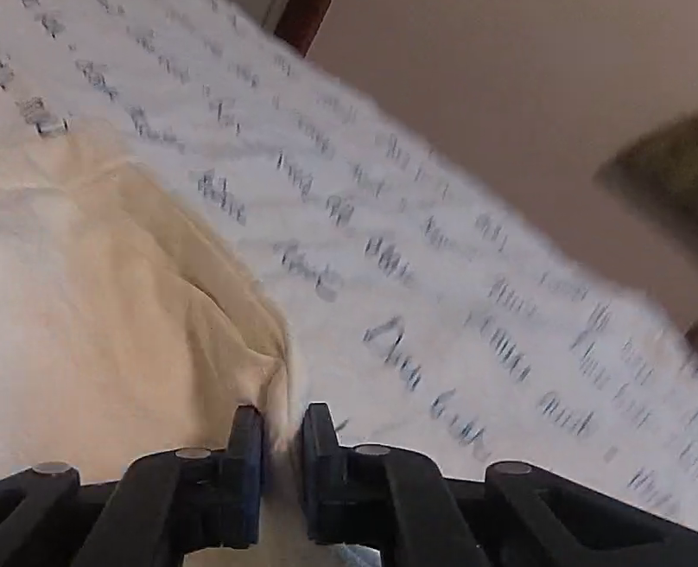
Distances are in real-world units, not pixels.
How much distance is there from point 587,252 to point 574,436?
989 mm

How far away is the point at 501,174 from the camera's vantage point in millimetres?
1284

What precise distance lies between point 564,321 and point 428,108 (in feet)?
3.403

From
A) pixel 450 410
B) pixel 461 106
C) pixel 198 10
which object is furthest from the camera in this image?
pixel 461 106

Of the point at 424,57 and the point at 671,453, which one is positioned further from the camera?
the point at 424,57

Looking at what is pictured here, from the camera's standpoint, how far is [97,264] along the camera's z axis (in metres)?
0.164

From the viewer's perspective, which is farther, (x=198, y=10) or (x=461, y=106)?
(x=461, y=106)

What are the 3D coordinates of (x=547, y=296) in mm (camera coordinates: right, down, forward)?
(127, 9, 399)

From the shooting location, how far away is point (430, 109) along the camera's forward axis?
4.389ft

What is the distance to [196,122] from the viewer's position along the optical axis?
0.355 m

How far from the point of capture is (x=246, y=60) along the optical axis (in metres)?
0.464

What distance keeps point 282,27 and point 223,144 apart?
119.6cm

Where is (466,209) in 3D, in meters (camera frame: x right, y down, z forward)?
(0.083, -0.051, 0.447)

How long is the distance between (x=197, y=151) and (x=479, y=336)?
0.176 metres

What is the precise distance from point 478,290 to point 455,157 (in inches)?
40.12

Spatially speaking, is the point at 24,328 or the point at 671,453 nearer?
the point at 24,328

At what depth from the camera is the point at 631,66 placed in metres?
1.085

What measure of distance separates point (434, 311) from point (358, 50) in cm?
120.5

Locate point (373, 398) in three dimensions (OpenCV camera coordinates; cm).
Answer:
(1.0, 4.6, 25.4)

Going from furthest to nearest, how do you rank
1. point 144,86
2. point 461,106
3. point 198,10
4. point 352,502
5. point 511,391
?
point 461,106, point 198,10, point 144,86, point 511,391, point 352,502

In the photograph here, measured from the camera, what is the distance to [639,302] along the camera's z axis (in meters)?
0.464

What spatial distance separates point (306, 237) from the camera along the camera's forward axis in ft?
1.046

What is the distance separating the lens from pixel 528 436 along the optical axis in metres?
0.284
